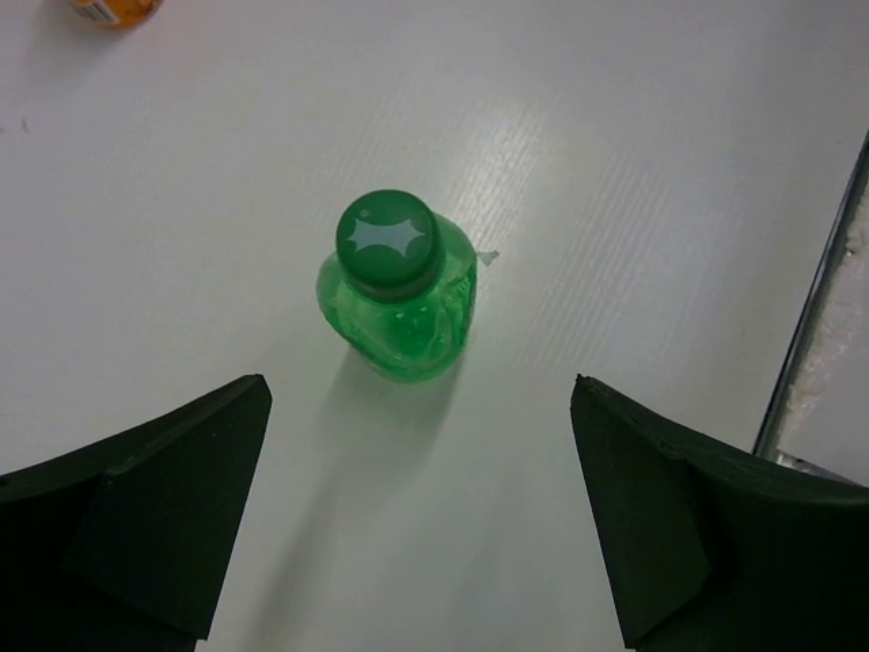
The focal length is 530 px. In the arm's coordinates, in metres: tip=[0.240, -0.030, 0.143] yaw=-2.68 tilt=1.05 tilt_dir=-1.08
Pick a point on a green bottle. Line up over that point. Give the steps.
Green bottle: pixel (397, 292)
Where the gripper would land: (441, 407)
Error right in the picture ~ -0.004 m
Error up in the picture ~ 0.028 m
Picture right, in the arm's axes = (cos(yaw), sin(yaw)) = (cos(-2.68), sin(-2.68)) = (-0.895, -0.445)
Picture up, in the arm's axes = (-sin(yaw), cos(yaw)) = (0.445, -0.895)
Move = error right * picture right + error up * picture up = -0.004 * (-0.895, -0.445) + 0.028 * (0.445, -0.895) = (0.016, -0.023) m
New position = tip + move = (0.240, -0.030) + (0.016, -0.023) = (0.256, -0.053) m
Distance to move = sqrt(0.016**2 + (-0.023)**2) = 0.028 m
Lined up to begin with (within 0.02 m)? 0.028 >= 0.02, so no
